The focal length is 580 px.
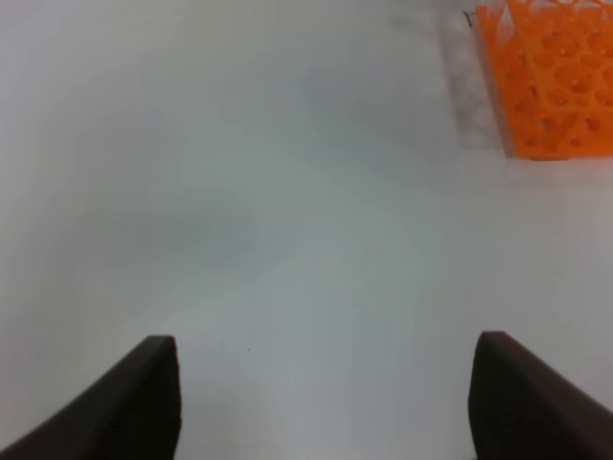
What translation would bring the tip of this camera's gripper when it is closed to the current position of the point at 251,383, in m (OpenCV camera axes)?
(-0.038, 0.057, 0.213)

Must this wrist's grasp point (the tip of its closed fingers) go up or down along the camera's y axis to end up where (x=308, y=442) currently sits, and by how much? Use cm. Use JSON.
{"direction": "down", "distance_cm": 8.5}

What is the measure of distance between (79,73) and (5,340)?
8.51 inches

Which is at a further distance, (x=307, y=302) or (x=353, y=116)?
(x=353, y=116)

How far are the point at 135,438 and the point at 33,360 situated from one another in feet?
0.897

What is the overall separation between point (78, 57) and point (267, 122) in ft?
0.525

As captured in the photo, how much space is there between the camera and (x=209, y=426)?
0.323 metres

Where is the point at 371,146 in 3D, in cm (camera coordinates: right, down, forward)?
(4.5, -6.6, 43.6)

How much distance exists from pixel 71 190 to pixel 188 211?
8.0 cm

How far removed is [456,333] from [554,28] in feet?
0.818

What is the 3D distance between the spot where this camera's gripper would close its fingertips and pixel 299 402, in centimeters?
22.0

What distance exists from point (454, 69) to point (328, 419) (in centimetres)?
30.6

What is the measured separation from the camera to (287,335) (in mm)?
354

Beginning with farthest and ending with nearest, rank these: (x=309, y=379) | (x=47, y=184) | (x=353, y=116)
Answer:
1. (x=353, y=116)
2. (x=47, y=184)
3. (x=309, y=379)

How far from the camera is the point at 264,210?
0.399 metres

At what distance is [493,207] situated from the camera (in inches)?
16.33

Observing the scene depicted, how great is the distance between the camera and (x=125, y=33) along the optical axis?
47.7cm

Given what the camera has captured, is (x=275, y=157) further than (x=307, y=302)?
Yes

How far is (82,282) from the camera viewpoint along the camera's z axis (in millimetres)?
362

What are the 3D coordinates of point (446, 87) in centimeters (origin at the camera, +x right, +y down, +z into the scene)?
(10.9, -11.8, 47.2)

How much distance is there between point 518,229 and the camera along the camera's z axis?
0.407 m

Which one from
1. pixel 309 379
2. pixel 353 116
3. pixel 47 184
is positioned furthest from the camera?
pixel 353 116

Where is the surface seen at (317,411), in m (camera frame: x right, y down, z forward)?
(0.003, 0.101, 0.332)

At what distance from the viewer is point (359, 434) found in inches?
12.86

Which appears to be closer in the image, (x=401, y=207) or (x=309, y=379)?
(x=309, y=379)

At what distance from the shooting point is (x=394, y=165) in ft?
1.404

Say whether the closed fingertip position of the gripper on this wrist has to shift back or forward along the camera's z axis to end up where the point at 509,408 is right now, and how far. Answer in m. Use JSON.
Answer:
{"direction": "back", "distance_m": 0.019}
